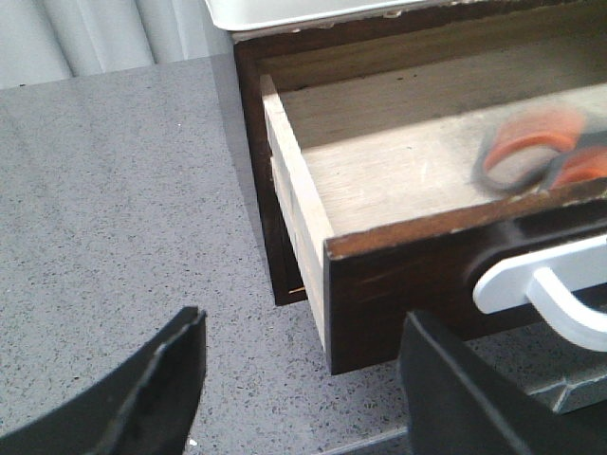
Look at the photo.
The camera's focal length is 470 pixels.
Pulled directly away from the camera, would the white curved handle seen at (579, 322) lead the way ahead of the scissors?

no

Treating the picture as a map oriented with south at the top, which is further south: the white curved handle or the scissors?

the scissors

Would lifting the white curved handle straight up in the picture leave it on the left side of the image?

no

When listing objects in order starting from the image's left edge, does the white curved handle come after or before the gripper?

after

